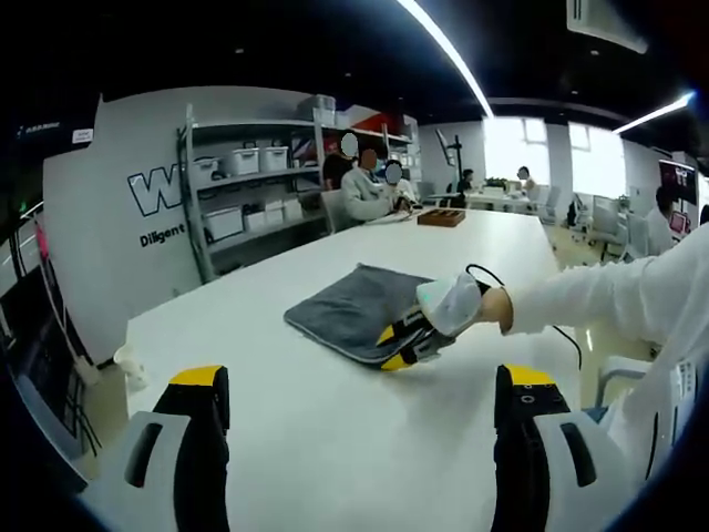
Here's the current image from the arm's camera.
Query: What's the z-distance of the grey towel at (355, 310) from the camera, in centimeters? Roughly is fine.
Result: 55cm
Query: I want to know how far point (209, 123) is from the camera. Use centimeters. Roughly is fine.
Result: 144cm
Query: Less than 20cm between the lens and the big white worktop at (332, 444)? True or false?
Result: False
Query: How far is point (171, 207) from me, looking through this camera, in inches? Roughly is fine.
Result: 70in
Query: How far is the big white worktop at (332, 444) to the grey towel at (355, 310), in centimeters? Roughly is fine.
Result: 34cm
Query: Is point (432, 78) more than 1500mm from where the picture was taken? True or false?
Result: True
